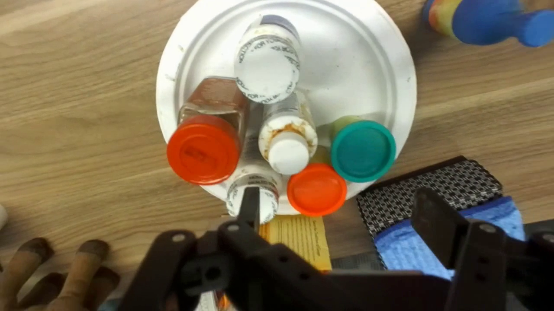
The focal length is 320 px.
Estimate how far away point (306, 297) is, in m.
0.077
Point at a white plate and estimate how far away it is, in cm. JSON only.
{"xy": [359, 56], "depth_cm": 26.2}
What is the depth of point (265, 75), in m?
0.189
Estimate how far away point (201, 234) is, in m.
0.367
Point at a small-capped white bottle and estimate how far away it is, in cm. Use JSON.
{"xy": [289, 151], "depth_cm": 20.4}
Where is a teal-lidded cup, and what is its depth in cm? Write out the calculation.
Position in the image: (362, 151)
Edges: (330, 149), (396, 149)
Size in pixels = 396 - 330 = 66 px
Real size ≈ 5.0 cm
Depth = focal length × real size / size in pixels = 320 × 5.0 / 66 = 24.2 cm
